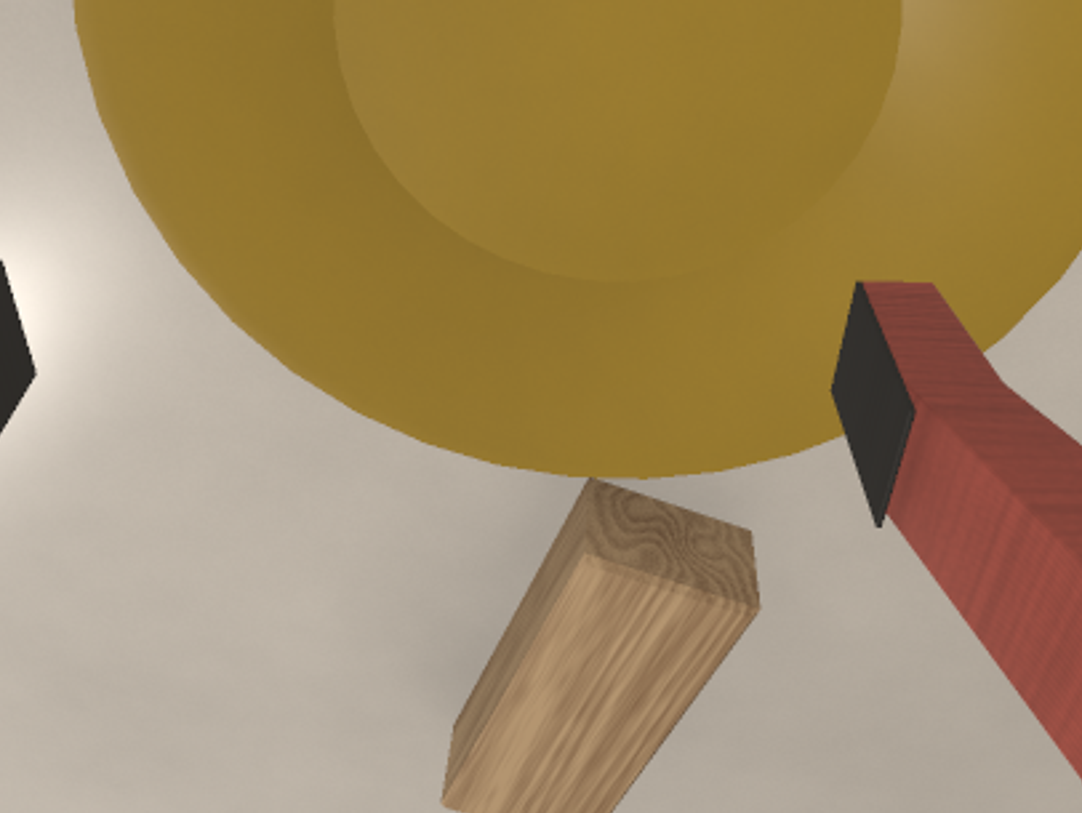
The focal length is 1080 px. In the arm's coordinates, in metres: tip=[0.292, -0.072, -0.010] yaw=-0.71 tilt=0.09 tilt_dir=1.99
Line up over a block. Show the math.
Block: pixel (600, 662)
Spot straight below the gripper: (489, 144)
Offset right in the picture ≈ 0.023 m
Offset up in the picture ≈ -0.096 m
Picture right, in the arm's axes = (cos(yaw), sin(yaw)) = (cos(-0.71), sin(-0.71)) = (0.758, -0.652)
Picture up, in the arm's axes = (-sin(yaw), cos(yaw)) = (0.652, 0.758)
Move = offset right × picture right + offset up × picture up = 0.023 × (0.758, -0.652) + (-0.096) × (0.652, 0.758) = (-0.045, -0.088) m
New position = tip + move = (0.292, -0.072) + (-0.045, -0.088) = (0.247, -0.160) m
Length of the move = √((-0.045)² + (-0.088)²) = 0.099 m
Lined up already (within 0.02 m)? 0.099 ≥ 0.02, so no
